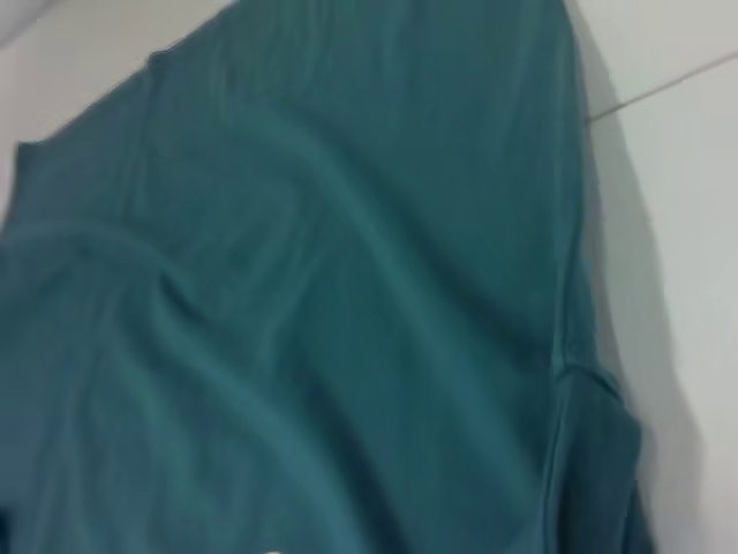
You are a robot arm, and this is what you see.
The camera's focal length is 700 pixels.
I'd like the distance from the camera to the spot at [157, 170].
~51.5 cm
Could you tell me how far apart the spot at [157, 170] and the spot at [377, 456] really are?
~32.3 cm
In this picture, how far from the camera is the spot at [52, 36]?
~84.4 cm
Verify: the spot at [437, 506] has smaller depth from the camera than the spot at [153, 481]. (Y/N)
Y
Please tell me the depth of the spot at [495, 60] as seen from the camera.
~36.1 cm
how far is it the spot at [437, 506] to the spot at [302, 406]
~8.6 cm
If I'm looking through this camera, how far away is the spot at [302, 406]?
~31.4 cm
